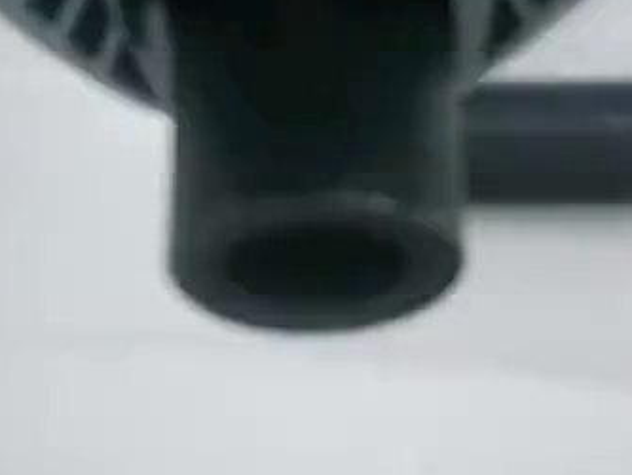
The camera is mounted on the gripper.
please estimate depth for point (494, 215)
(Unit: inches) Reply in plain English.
Relative to the camera, point (494, 215) sits at a depth of 9.8in.
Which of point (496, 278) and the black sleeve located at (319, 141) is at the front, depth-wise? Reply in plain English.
Of point (496, 278) and the black sleeve located at (319, 141), nearest the camera position is the black sleeve located at (319, 141).
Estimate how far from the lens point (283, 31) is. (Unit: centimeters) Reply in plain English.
Point (283, 31) is at a depth of 6.9cm.
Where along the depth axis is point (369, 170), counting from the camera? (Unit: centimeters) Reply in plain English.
Point (369, 170) appears at a camera distance of 6.6cm.
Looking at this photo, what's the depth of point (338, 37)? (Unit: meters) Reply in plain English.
The range from the camera to point (338, 37) is 0.068m.
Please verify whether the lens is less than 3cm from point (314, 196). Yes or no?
No.
